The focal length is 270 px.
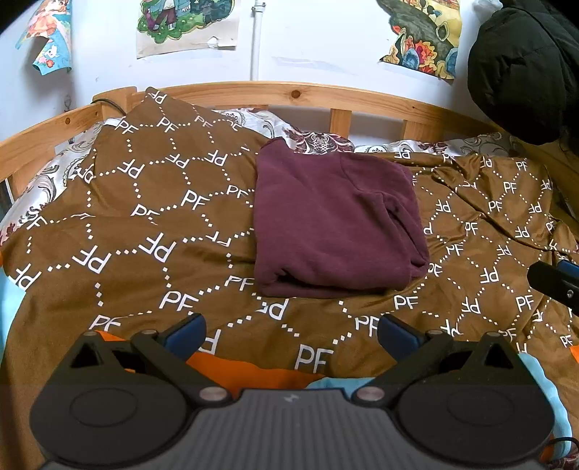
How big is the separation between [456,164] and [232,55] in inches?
21.43

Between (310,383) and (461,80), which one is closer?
(310,383)

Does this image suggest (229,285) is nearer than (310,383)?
No

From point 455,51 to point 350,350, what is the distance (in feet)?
2.59

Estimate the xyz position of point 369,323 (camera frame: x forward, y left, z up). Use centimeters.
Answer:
(25.1, -7.5, -7.5)

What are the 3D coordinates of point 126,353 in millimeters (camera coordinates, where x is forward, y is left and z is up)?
(77, 60, -38)

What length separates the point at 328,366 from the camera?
0.21 metres

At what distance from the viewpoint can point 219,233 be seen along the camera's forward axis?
0.31m

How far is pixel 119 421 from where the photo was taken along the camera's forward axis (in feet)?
0.13

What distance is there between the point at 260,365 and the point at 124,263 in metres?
0.16

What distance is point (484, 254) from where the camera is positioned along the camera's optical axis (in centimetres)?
34.2

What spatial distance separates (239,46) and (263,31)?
67 millimetres

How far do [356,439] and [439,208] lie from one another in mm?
442

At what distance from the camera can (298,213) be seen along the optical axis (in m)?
0.30

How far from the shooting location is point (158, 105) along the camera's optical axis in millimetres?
355

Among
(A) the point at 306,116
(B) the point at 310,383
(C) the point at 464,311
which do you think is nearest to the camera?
(B) the point at 310,383

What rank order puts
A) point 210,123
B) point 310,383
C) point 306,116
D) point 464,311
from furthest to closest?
point 306,116 → point 210,123 → point 464,311 → point 310,383

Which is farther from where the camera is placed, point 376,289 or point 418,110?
point 418,110

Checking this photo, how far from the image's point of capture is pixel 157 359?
72 millimetres

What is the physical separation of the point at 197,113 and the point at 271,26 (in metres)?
0.30

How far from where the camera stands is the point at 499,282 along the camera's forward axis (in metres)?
0.30

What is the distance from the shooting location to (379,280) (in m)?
0.27

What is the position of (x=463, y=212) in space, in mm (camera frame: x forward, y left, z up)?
(398, -297, 62)
